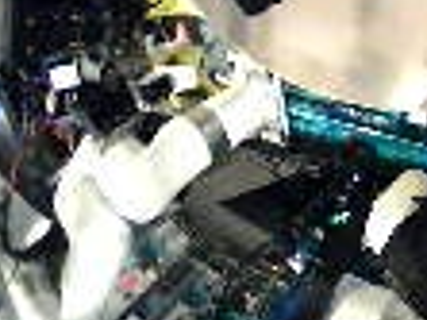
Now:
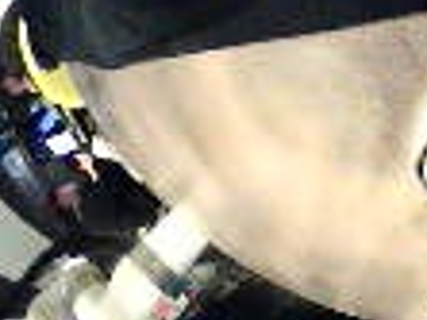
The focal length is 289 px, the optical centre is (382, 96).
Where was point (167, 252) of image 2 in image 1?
[228, 115]
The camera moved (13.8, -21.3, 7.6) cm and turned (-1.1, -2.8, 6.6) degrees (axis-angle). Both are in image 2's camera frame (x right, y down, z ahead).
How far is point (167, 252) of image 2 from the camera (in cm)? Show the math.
Same point in image 1: (228, 115)
Lens distortion: too large to triangulate
Depth: about 38.1 cm
